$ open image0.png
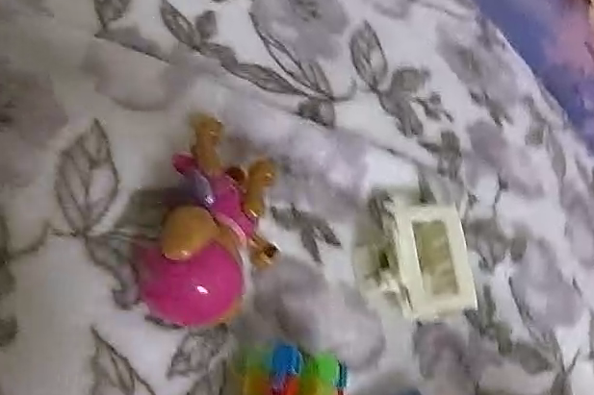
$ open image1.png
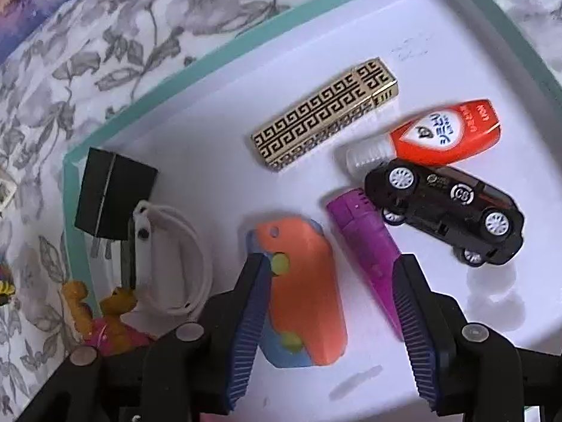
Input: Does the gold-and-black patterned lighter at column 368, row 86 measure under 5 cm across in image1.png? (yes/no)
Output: Yes
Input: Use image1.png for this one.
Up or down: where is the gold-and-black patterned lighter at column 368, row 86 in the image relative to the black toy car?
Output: up
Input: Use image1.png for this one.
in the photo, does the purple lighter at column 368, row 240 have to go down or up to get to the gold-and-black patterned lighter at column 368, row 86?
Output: up
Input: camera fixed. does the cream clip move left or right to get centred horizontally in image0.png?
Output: left
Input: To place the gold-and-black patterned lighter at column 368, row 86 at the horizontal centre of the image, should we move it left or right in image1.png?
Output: left
